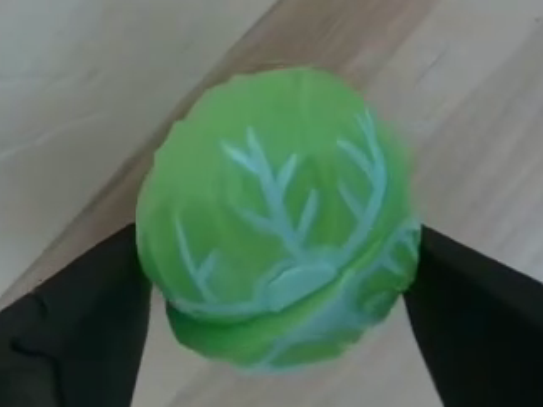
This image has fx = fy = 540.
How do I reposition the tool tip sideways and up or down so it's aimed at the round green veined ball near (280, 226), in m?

left by 0.003, up by 0.019

